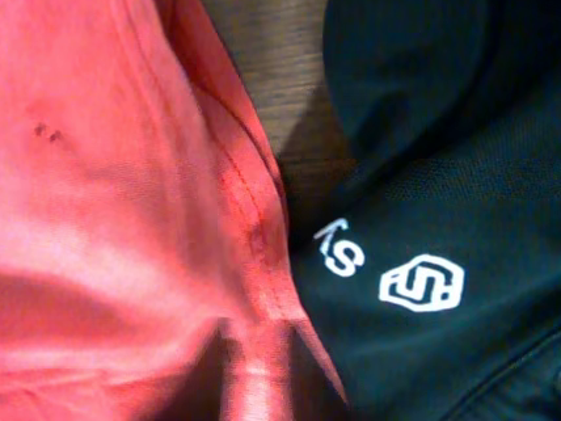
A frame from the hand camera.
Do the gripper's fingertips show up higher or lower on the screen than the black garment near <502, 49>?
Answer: The gripper's fingertips are lower in the picture.
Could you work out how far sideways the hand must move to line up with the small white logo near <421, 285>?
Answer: Best guess: 4.7 cm right.
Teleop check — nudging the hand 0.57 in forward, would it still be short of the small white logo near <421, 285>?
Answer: Yes
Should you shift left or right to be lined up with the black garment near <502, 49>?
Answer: I'm going with right.
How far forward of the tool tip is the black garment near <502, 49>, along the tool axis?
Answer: It's 3.4 cm.
